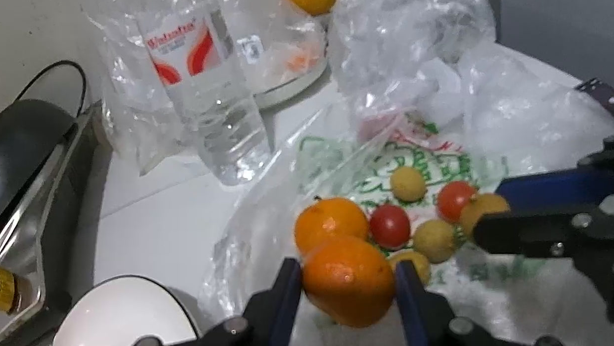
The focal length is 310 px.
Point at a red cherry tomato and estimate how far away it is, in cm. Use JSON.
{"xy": [391, 228], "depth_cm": 18.0}
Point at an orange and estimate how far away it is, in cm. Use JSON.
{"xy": [349, 280], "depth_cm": 10.8}
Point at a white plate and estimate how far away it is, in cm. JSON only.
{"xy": [123, 309], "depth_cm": 16.6}
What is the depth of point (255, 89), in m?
0.311
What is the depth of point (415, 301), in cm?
9.2
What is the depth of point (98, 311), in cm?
16.2
